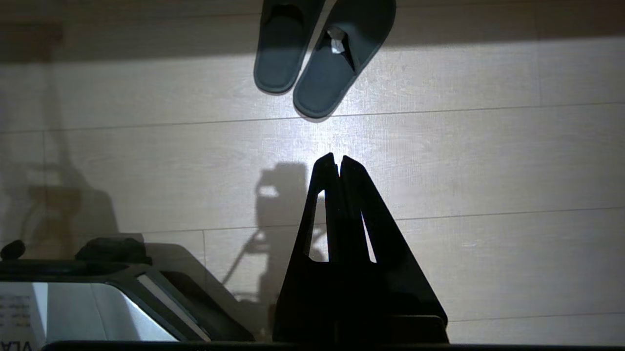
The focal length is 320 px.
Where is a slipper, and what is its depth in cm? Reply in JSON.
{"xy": [361, 18], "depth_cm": 52.4}
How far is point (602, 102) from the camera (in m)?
0.58
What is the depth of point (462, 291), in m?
0.58
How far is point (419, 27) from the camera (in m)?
0.58
